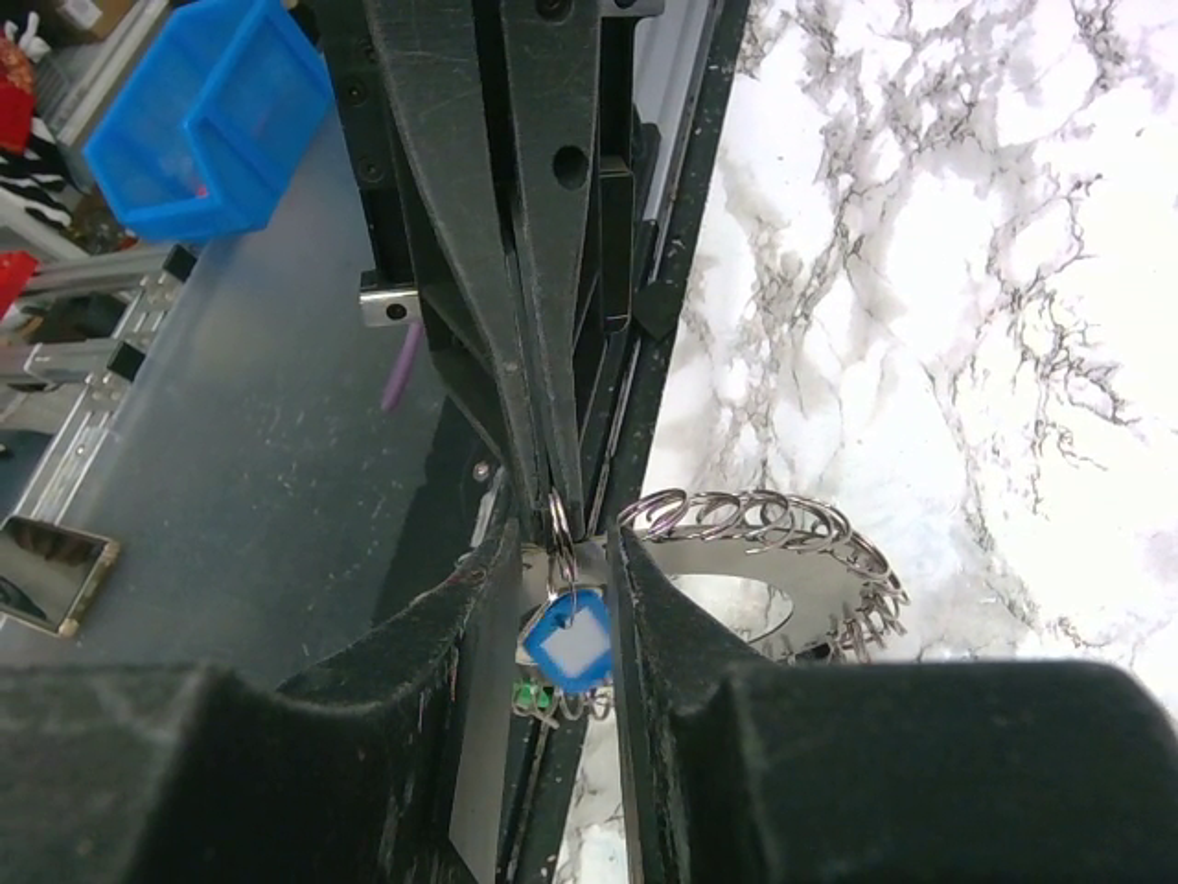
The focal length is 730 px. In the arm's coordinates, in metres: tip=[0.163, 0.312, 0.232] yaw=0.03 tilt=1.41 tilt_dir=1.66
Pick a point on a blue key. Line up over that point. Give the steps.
Blue key: at (565, 643)
Spot straight below the gripper: (602, 575)
Error right in the picture: about -0.012 m
Error up in the picture: about -0.013 m
Picture right, in the arm's axes = (cos(yaw), sin(yaw)) = (cos(0.03), sin(0.03)) = (1.000, 0.030)
Picture up, in the arm's axes = (-sin(yaw), cos(yaw)) = (-0.030, 1.000)
Move = error right * picture right + error up * picture up = -0.012 * (1.000, 0.030) + (-0.013) * (-0.030, 1.000) = (-0.012, -0.013) m
Goal = tip + move = (0.163, 0.312) + (-0.012, -0.013) = (0.151, 0.299) m
Length of the move = sqrt((-0.012)^2 + (-0.013)^2) = 0.018 m
Lined up before moving (within 0.02 m)? 0.018 < 0.02, so yes
